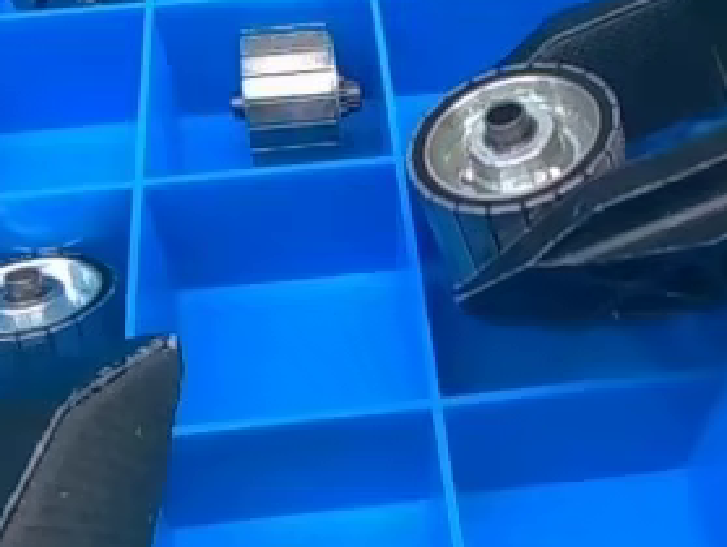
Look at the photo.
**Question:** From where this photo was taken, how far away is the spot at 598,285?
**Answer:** Estimated at 15.0 centimetres.

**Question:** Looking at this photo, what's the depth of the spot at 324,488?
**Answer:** I'd say 18.9 centimetres.

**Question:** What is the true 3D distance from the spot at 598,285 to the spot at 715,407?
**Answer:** Best guess: 4.5 centimetres.

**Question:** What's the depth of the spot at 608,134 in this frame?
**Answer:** I'd say 16.4 centimetres.

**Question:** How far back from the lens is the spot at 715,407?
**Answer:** 17.9 centimetres, roughly.

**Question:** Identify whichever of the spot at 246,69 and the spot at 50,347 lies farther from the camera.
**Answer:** The spot at 246,69, by depth.

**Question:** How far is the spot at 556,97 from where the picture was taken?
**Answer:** Looks like 17.6 centimetres.

